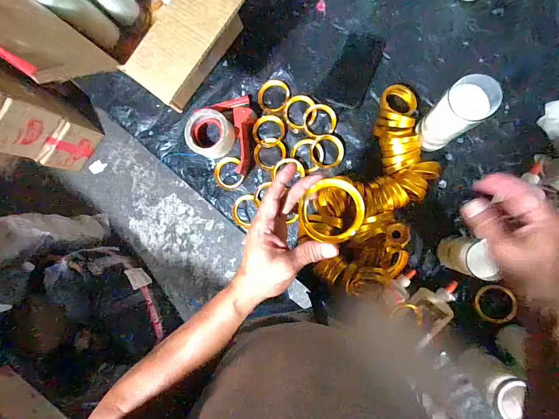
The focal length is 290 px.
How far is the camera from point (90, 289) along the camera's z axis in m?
1.113

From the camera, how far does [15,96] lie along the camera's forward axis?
1.173m

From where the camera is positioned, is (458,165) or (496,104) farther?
(458,165)

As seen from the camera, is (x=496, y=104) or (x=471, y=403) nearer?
(x=496, y=104)

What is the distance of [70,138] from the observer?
1.387 m

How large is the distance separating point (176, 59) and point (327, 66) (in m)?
0.336

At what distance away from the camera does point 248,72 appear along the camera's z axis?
2.183 feet

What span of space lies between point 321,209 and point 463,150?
309 millimetres

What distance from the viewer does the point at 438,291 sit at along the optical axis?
1.874 feet

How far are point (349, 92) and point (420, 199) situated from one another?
0.901 ft

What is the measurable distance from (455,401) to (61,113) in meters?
1.764

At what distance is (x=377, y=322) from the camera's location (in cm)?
57.1

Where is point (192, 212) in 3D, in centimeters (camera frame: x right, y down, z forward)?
(-42.7, 1.5, 142.0)

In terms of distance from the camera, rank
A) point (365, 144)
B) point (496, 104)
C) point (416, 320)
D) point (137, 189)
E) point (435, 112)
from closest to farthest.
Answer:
1. point (496, 104)
2. point (435, 112)
3. point (416, 320)
4. point (365, 144)
5. point (137, 189)

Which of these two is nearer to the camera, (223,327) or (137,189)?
(223,327)

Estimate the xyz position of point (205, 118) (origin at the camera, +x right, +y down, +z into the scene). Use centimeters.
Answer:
(-16.6, -20.3, 64.6)

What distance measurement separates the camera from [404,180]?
553 mm

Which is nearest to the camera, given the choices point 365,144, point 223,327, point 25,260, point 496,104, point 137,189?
point 223,327

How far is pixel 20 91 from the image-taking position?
47.09 inches

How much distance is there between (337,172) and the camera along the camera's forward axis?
629 mm

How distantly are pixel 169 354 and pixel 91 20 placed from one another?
713 millimetres

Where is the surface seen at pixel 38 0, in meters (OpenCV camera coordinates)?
(-0.451, -0.391, 0.541)

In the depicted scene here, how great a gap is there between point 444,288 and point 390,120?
349 millimetres
